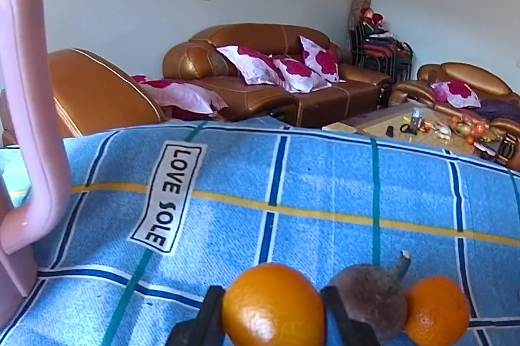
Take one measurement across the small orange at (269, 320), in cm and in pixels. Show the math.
Actual span ≈ 3.2 cm
Opposite edges: (234, 344), (315, 290)
Apparent span = sqrt((315 - 234)^2 + (344 - 290)^2) = 97 px
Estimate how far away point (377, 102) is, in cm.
296.5
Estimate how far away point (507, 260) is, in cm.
22.6
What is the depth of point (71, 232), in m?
0.216
